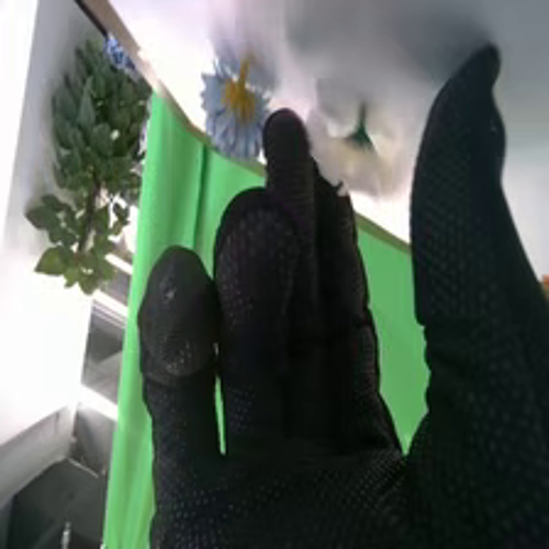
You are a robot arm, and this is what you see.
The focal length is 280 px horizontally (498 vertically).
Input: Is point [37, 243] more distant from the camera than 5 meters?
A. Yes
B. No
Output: B.
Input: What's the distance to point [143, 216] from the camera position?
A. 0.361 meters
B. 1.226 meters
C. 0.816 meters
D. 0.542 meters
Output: B.
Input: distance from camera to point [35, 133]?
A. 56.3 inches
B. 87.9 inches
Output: B.
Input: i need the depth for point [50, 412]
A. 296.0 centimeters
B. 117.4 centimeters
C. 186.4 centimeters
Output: A.
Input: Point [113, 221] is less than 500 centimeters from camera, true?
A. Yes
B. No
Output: A.
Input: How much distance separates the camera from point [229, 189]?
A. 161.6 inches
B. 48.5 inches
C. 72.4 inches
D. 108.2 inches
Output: B.
